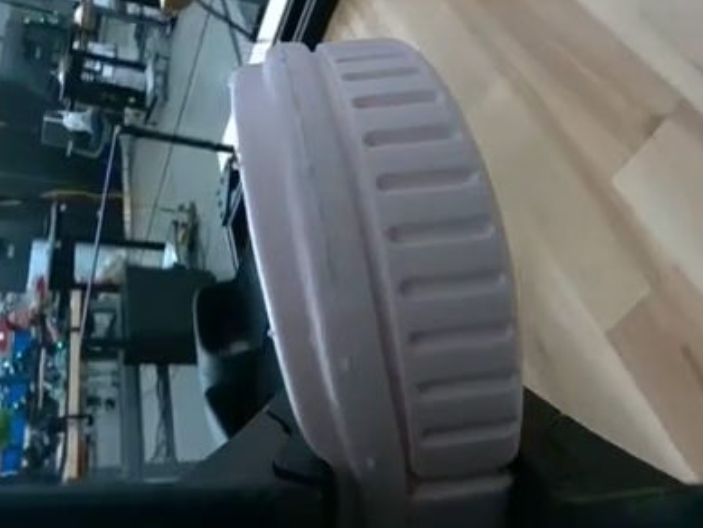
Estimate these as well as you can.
- What is the distance between the camera and the ribbed underside at (421, 263), in feet? Return JSON.
- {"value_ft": 0.2}
- Out of point (147, 273) and point (651, 277), which is closer in? Return JSON.
- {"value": "point (651, 277)"}
- point (38, 422) further from lens than point (17, 282)
Return JSON.
- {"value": false}
- Guess how far point (646, 31) is from the lens. Measure in feet. Return JSON.
- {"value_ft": 0.8}
